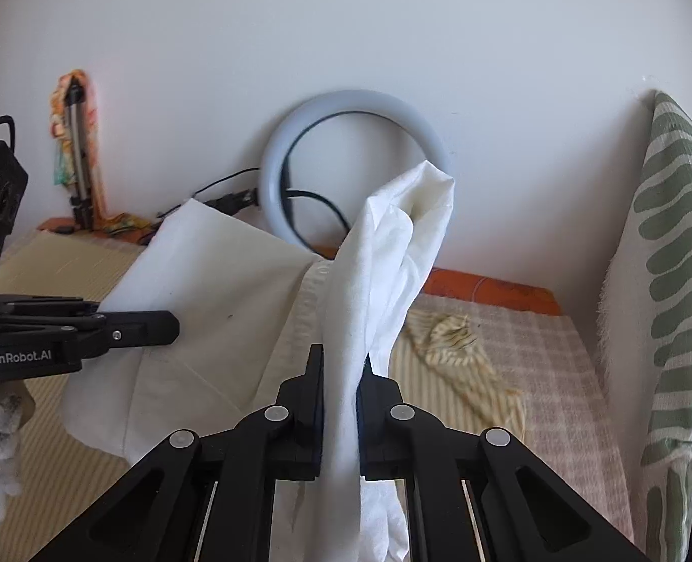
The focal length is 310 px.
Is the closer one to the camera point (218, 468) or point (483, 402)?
point (218, 468)

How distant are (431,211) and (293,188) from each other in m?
0.30

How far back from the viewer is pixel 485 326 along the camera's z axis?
356 millimetres

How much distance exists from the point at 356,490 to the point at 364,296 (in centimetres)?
6.8

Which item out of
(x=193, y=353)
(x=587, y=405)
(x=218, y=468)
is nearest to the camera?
(x=218, y=468)

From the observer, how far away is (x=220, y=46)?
1.014 feet

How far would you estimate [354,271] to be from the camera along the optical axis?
0.396 ft

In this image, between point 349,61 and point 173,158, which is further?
point 173,158

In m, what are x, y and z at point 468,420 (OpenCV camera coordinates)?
(0.114, 0.130, 0.250)

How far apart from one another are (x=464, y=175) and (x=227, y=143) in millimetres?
341

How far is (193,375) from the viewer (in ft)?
0.49

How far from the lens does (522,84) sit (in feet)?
0.96

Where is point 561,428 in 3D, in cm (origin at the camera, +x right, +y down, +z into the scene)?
(22.7, 15.6, 23.9)

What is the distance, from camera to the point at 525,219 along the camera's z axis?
398mm

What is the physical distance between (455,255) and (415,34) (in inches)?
12.64

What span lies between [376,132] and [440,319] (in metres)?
0.24

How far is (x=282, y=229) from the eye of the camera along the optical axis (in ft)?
1.29

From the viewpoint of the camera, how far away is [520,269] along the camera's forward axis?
44.7 centimetres

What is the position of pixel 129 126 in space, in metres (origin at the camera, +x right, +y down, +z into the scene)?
(-0.372, -0.265, 0.385)

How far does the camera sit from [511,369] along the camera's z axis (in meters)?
0.30

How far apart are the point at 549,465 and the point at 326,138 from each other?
0.45m

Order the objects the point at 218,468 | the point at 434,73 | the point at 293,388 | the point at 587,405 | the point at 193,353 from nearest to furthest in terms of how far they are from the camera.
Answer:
1. the point at 218,468
2. the point at 293,388
3. the point at 193,353
4. the point at 587,405
5. the point at 434,73

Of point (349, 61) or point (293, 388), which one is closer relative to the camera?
point (293, 388)
